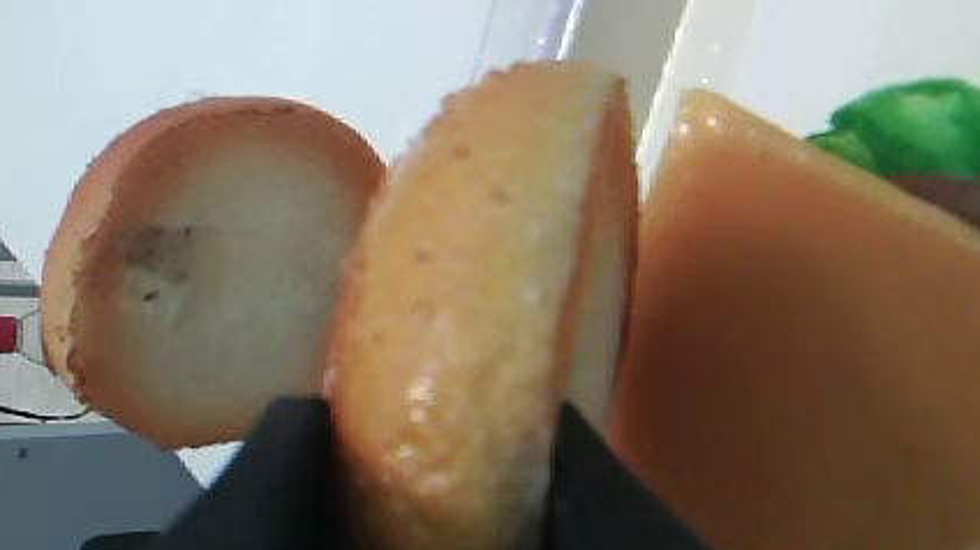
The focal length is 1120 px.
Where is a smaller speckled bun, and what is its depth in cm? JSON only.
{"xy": [204, 232], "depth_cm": 27.3}
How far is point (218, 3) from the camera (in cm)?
42.9
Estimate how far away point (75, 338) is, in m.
0.262
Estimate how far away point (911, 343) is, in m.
0.143
